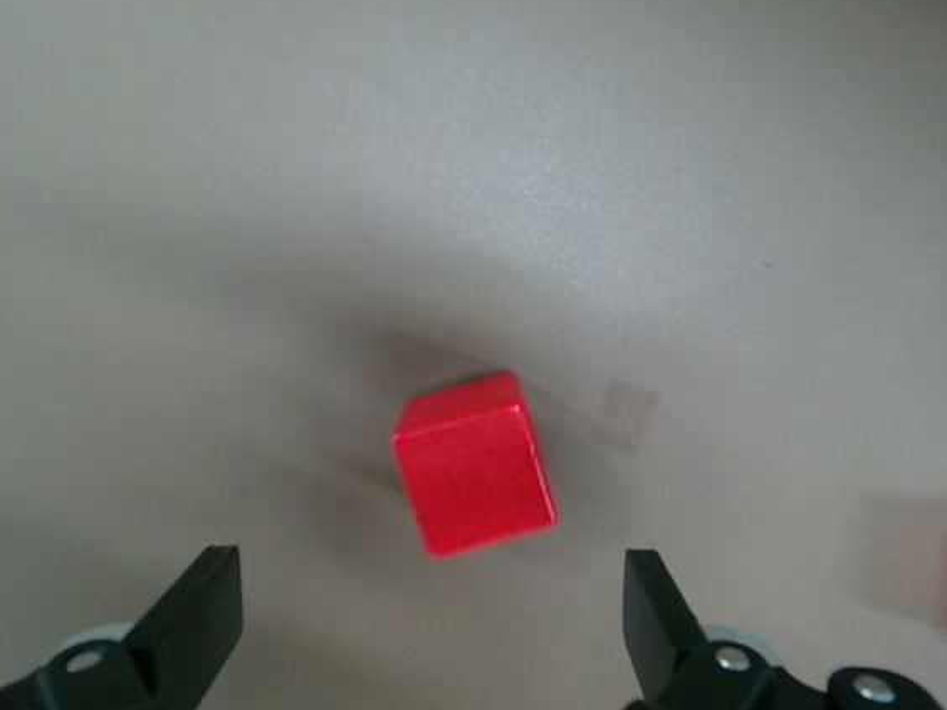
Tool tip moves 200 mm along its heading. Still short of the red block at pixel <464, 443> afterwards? No
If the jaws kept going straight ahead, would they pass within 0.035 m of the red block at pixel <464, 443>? Yes
